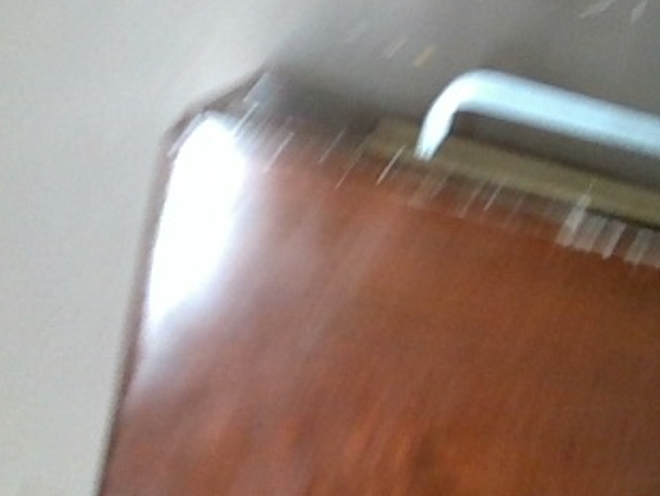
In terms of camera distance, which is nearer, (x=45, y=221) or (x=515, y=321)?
(x=515, y=321)

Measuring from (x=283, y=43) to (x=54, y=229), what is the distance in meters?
0.18

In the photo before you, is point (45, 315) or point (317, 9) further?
point (45, 315)

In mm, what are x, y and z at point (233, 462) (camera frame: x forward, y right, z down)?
(316, -36, 81)

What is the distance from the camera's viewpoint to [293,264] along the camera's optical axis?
294mm

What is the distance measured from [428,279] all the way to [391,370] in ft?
0.12

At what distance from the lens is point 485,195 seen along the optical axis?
29.2cm

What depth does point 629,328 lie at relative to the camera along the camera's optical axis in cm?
29.5

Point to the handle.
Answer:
(624, 142)

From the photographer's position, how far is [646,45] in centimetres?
47.0

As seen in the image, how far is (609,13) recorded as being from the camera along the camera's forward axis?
0.47 m

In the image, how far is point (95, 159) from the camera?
0.50 m

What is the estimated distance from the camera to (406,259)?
0.958 feet

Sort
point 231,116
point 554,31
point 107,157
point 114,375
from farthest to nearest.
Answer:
point 114,375 > point 107,157 > point 554,31 > point 231,116

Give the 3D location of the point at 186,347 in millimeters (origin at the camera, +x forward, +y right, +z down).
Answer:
(305, -52, 36)

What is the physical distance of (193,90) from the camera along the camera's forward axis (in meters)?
0.49

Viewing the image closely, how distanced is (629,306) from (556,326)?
27 millimetres

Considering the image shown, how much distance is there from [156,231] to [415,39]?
241 mm
